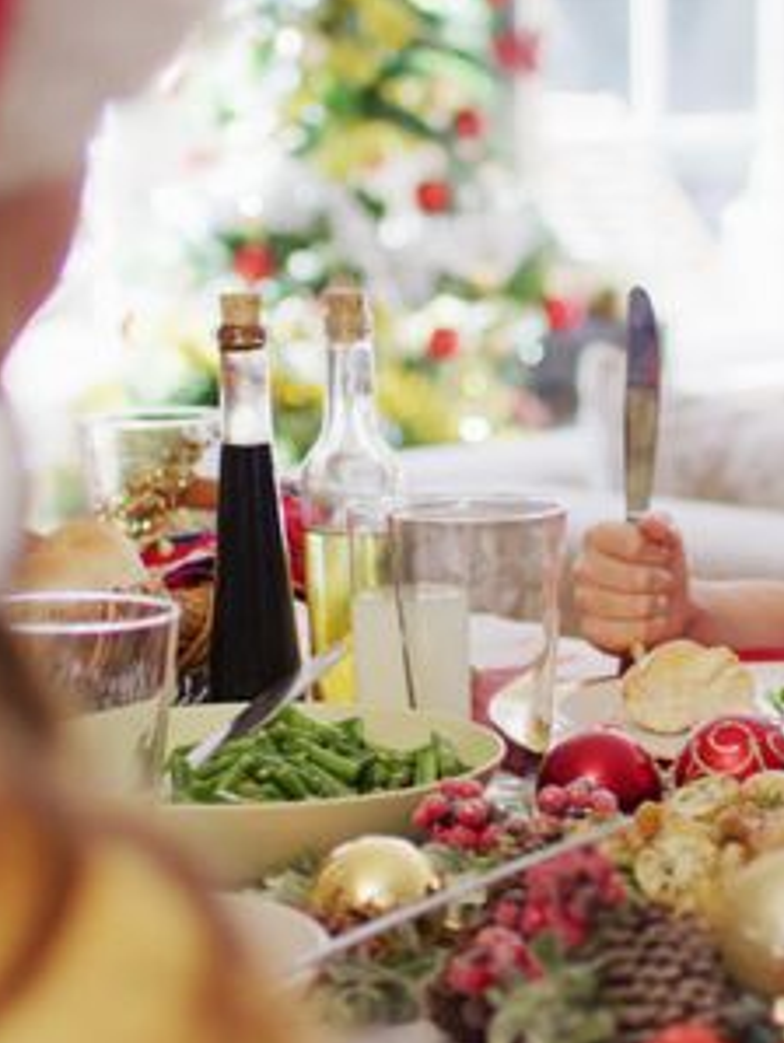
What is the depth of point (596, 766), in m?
1.441
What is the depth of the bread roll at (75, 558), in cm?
171.3
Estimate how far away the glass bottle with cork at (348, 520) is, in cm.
182.4
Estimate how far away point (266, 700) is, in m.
1.527
